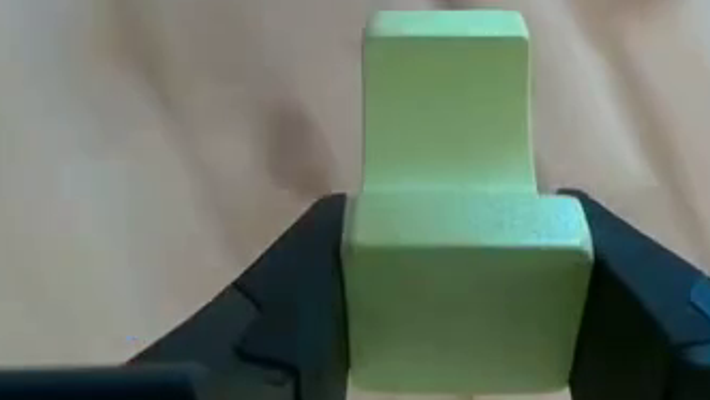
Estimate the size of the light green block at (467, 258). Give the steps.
Physical span ≈ 5.4 cm
Endpoints: (467, 11), (467, 392)
Span in pixels = 392 - 11 = 381 px
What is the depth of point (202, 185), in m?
0.219
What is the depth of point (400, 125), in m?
0.099
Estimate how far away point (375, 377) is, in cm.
9.1
